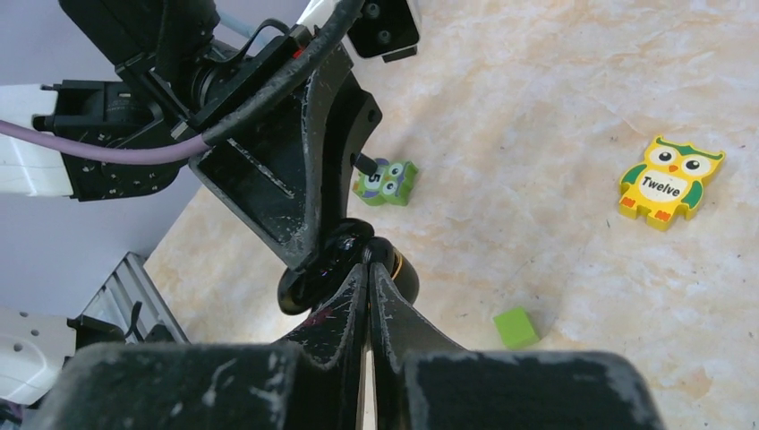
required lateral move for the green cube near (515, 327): right
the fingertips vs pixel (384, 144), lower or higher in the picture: lower
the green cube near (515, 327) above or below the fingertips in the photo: below
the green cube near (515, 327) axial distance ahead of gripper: 47 mm
